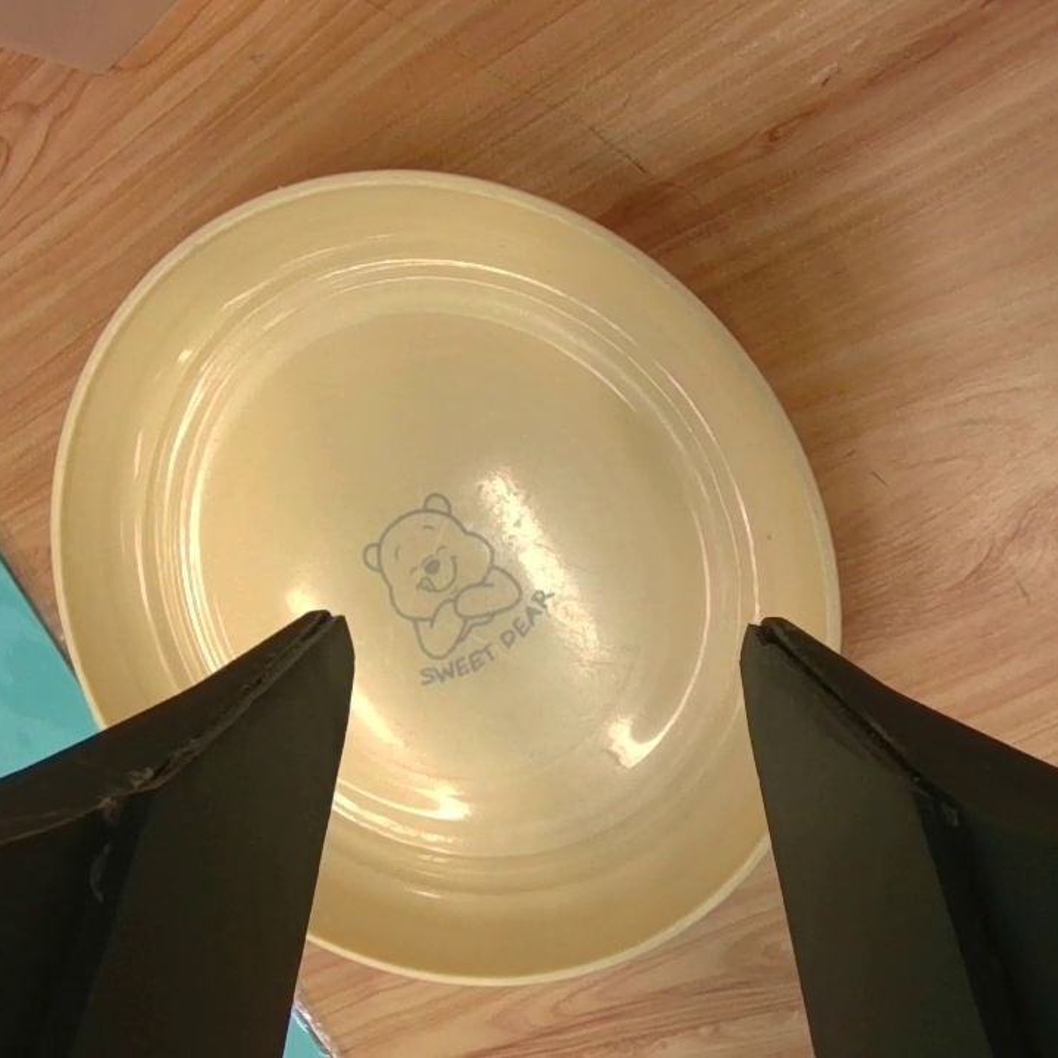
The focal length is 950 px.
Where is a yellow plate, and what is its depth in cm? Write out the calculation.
Location: (443, 398)
Endpoints: (161, 262), (748, 873)
Size in the image = sqrt((748 - 161)^2 + (873 - 262)^2) = 847 px
Physical size ≈ 19.4 cm
Depth = focal length * physical size / size in the image = 950 * 19.4 / 847 = 21.8 cm
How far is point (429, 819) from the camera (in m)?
0.250
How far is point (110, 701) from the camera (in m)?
0.256
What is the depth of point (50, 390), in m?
0.271
